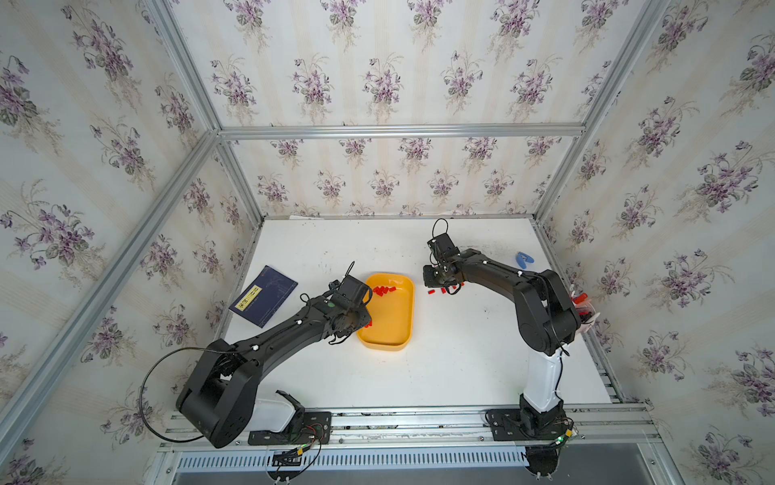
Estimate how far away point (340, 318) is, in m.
0.62
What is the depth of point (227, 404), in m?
0.41
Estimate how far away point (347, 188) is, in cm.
117.0
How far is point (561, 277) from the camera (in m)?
1.09
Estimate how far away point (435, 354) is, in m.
0.87
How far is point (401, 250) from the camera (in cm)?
112.1
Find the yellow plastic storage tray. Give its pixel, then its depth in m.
(392, 328), 0.912 m
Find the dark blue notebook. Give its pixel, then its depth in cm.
(266, 295), 98.2 cm
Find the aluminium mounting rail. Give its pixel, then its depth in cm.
(603, 426), 76.3 cm
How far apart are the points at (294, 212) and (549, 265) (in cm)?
103.3
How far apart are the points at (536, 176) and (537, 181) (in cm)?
3.2
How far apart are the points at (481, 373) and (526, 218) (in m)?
0.70
